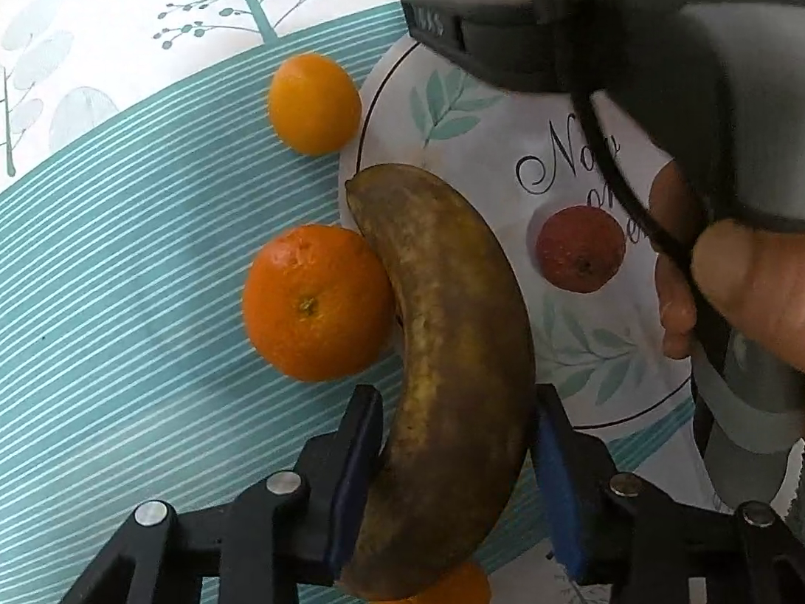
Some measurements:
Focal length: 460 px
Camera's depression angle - 79°
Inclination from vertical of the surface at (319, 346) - 61°
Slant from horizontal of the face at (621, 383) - 0°
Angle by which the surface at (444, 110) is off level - 0°
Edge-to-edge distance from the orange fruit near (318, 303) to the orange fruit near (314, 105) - 3.0 cm
